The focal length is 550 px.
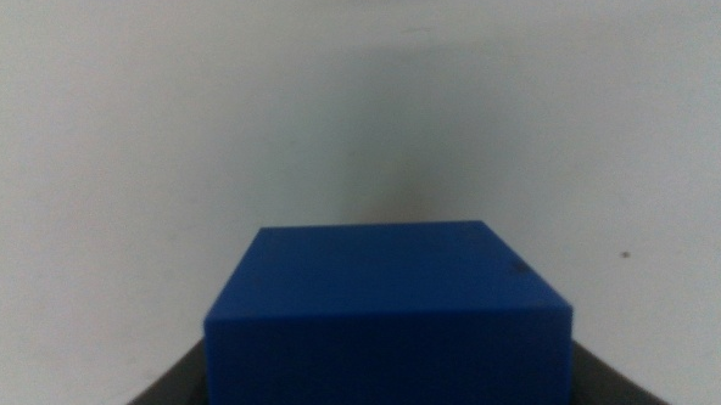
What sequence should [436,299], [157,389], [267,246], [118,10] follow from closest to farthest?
1. [157,389]
2. [436,299]
3. [267,246]
4. [118,10]

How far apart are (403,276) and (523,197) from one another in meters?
0.17

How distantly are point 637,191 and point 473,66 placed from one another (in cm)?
10.5

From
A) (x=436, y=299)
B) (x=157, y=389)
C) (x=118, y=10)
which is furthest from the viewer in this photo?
(x=118, y=10)

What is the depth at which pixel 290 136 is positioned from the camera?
0.27 m

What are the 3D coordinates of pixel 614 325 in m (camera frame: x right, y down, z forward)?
(0.129, 0.063, 0.282)

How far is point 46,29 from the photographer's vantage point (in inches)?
10.56

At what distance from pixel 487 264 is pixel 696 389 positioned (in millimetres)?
220

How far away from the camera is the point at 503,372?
10.8 cm

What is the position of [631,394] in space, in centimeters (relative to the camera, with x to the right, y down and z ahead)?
(3.9, 2.8, 8.0)

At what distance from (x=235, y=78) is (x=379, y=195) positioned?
0.09 metres

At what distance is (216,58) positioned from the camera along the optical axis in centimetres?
27.1

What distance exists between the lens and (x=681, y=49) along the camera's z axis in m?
0.28

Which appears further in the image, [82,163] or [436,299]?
[82,163]

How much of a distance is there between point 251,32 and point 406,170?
10.2 centimetres

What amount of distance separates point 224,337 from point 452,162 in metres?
0.19

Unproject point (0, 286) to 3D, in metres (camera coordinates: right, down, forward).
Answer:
(-0.175, 0.041, 0.270)

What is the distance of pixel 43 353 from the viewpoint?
0.27 metres

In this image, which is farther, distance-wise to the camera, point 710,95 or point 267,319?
point 710,95

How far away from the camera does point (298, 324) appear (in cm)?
9.5

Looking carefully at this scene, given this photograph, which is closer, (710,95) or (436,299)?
(436,299)

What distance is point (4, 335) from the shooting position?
0.27m

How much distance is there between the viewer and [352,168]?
10.84 inches
